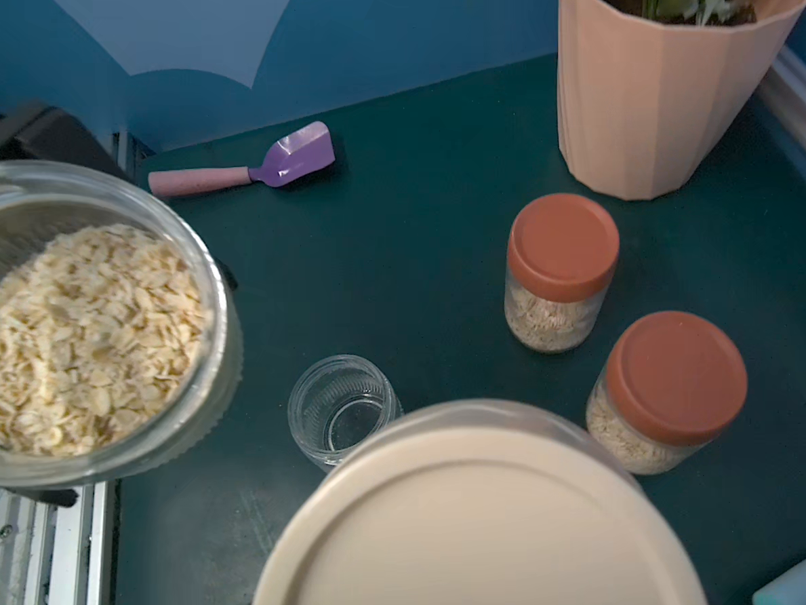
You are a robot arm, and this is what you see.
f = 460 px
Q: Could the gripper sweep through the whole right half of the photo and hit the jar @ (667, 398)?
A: yes
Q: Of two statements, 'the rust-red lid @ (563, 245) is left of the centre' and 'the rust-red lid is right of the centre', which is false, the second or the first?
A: the first
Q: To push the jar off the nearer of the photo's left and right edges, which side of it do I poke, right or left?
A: left
